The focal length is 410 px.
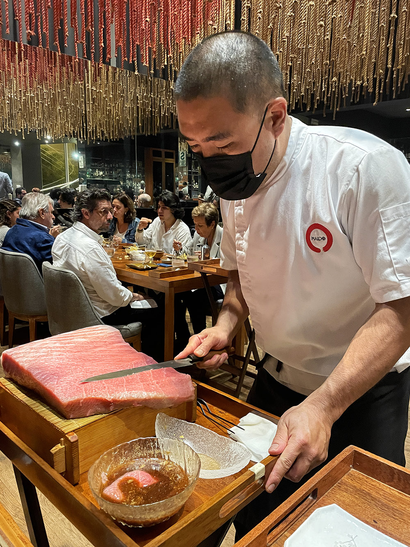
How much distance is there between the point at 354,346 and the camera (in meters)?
0.90

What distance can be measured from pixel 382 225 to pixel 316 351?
1.31ft

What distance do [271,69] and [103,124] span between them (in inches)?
185

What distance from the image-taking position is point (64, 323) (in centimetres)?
280

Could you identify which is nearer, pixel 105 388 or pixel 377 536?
pixel 377 536

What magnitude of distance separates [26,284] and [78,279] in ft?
3.16

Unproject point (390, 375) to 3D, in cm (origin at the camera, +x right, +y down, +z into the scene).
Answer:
(50, 28, 112)

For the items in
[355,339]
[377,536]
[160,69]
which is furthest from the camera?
[160,69]

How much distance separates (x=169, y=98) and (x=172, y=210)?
1253 millimetres

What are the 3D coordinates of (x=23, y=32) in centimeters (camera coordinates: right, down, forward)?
(-111, -148, 252)

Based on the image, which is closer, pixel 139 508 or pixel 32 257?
pixel 139 508

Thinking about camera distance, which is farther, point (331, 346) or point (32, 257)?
point (32, 257)

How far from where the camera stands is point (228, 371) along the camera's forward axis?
340 centimetres

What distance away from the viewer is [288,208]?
1078 millimetres

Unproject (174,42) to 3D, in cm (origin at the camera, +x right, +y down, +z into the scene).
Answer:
(-22, -163, 291)

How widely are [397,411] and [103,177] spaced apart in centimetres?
734

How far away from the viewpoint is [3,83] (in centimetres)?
440

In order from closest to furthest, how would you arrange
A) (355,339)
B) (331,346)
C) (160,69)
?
(355,339) < (331,346) < (160,69)

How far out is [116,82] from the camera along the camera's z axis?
4445 millimetres

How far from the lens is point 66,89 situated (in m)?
4.39

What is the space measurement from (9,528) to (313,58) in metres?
3.07

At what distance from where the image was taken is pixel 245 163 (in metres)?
1.01

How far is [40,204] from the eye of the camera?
3854mm
